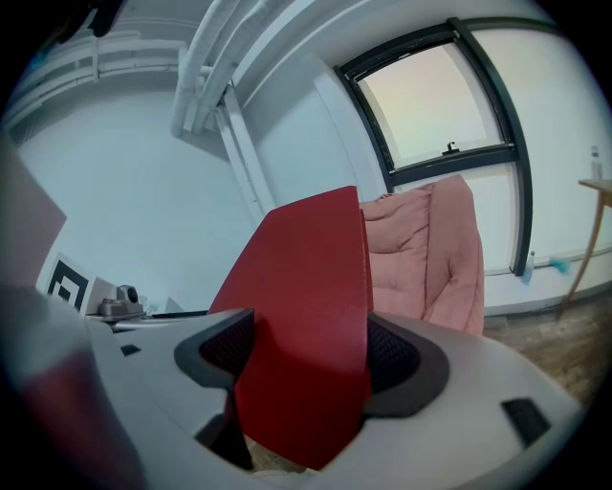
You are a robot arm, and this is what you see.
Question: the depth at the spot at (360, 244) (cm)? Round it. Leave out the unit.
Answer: 10

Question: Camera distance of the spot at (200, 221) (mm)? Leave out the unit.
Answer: 968

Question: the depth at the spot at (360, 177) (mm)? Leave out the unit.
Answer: 686

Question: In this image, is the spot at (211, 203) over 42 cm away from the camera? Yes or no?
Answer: Yes.

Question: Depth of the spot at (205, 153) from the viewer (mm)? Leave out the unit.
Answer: 1012

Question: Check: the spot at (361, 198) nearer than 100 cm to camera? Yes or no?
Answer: Yes.

